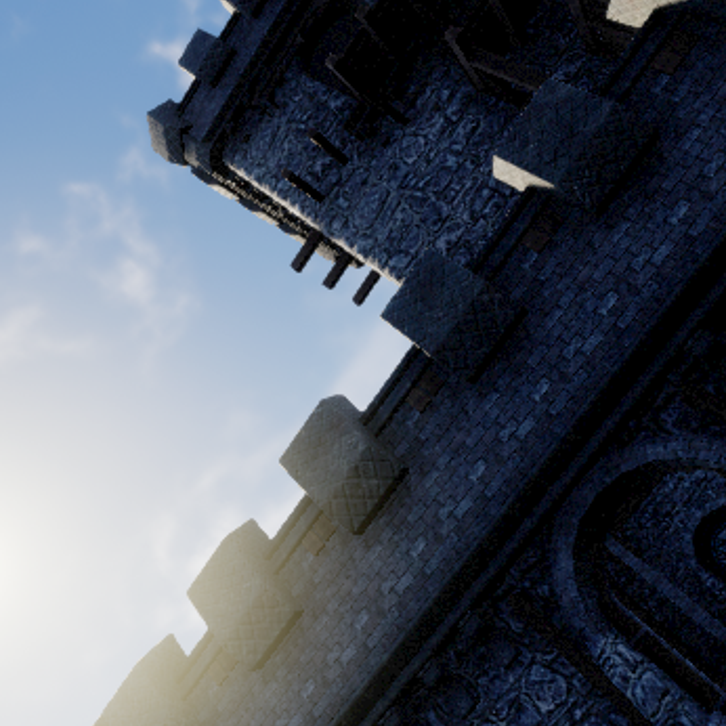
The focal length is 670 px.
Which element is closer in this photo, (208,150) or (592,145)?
(592,145)

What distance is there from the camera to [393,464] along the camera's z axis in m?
10.4

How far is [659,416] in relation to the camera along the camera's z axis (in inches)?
375

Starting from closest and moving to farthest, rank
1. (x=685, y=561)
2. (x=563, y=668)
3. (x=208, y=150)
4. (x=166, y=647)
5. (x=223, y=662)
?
(x=563, y=668) → (x=223, y=662) → (x=166, y=647) → (x=208, y=150) → (x=685, y=561)

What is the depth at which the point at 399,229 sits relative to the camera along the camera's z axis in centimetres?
1774

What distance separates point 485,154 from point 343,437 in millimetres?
9495

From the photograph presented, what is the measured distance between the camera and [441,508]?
1026cm

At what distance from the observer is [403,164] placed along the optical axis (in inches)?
713

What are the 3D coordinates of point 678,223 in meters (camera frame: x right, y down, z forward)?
(4.24, -1.89, 9.48)

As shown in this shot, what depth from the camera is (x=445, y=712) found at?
396 inches

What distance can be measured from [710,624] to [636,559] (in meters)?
2.71

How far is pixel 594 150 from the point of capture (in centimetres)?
980

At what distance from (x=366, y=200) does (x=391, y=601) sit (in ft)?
37.7

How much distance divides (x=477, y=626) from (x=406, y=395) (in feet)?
11.8

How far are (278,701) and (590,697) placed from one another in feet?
16.1

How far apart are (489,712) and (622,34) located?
43.6ft

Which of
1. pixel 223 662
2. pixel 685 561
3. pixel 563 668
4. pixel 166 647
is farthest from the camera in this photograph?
pixel 685 561

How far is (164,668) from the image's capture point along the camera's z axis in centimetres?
1219

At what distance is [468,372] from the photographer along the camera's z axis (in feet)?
33.4

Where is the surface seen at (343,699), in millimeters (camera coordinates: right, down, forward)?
(-334, 5247, 10385)

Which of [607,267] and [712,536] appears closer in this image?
[607,267]

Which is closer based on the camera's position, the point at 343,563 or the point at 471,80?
the point at 343,563

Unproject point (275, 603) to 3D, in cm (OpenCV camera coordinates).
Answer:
(-145, 394, 1088)
